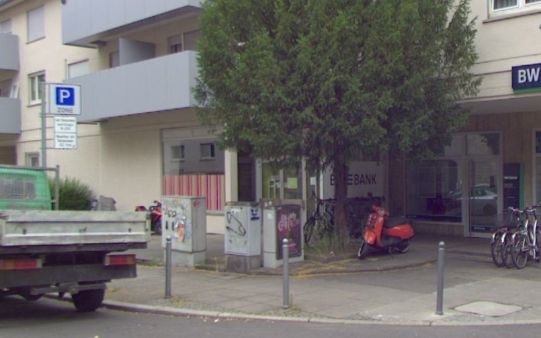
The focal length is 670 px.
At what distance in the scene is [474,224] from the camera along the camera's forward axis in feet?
58.4

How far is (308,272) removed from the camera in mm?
12014

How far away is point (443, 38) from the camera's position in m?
12.0

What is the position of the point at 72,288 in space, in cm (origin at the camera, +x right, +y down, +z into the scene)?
(-248, 146, 879)

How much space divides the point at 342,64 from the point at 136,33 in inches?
612

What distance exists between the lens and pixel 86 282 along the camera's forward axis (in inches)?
382

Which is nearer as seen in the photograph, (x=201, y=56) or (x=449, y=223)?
(x=201, y=56)

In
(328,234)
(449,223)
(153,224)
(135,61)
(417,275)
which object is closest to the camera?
(153,224)

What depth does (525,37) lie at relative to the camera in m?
13.5

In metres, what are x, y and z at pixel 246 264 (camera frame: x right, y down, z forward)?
(-0.42, 1.73, 12.71)

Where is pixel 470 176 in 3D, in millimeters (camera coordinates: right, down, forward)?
(5531, 189, 17860)

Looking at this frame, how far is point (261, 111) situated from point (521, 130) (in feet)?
27.6

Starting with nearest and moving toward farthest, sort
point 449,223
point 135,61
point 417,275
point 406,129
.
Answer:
point 417,275 < point 406,129 < point 449,223 < point 135,61

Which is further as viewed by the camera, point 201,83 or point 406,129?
point 201,83

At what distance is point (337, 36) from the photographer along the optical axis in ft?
38.0

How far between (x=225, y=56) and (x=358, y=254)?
4596 mm

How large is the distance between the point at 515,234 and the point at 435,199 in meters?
7.57

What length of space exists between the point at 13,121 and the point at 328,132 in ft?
81.1

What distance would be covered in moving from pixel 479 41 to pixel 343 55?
4210mm

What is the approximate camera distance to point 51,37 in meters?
30.6

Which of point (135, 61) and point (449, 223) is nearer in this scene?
point (449, 223)

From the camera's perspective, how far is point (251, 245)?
12.6 metres

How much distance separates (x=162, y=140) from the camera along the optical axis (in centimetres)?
2417
